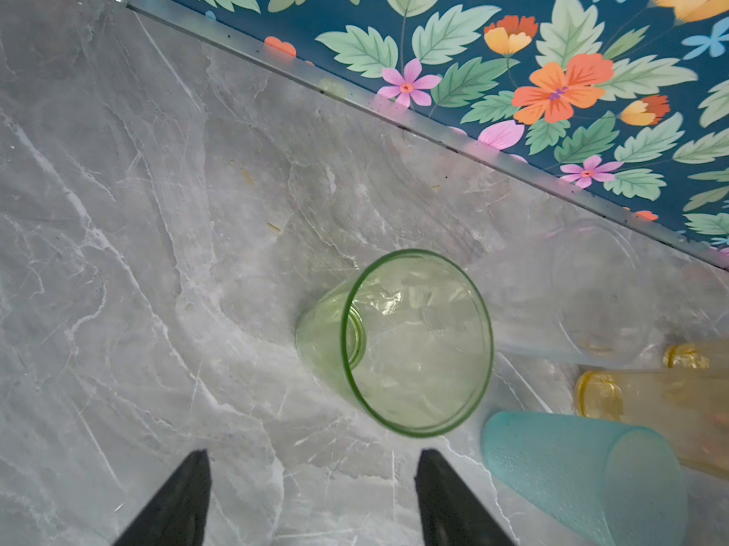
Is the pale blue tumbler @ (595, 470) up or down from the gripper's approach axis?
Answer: Down.
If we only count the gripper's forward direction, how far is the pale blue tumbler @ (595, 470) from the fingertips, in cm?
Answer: Approx. 8.4 cm.
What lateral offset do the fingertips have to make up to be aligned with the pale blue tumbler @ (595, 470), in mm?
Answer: Right by 179 mm.
